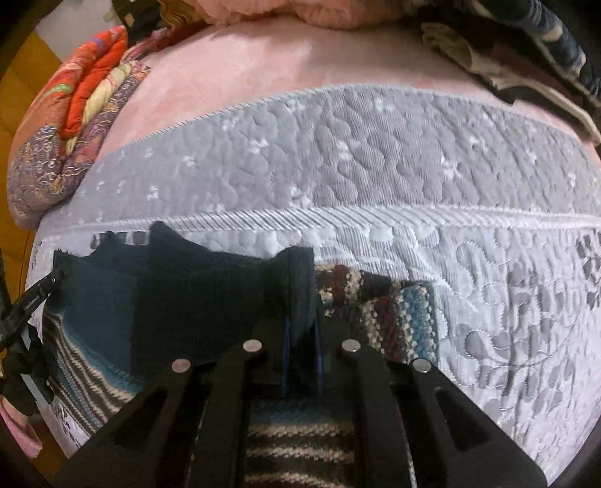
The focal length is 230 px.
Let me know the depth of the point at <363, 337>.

10.7cm

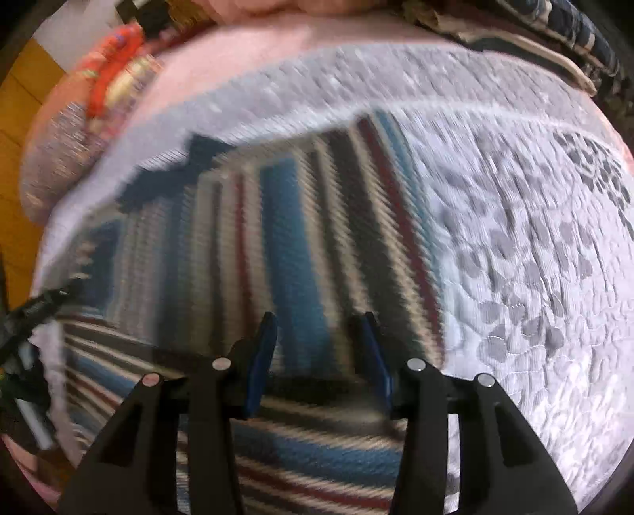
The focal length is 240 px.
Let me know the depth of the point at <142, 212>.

21.8cm

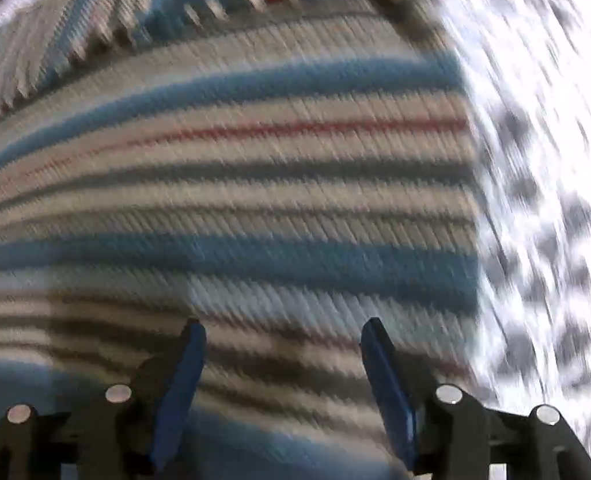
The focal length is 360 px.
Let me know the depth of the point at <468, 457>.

5.6cm

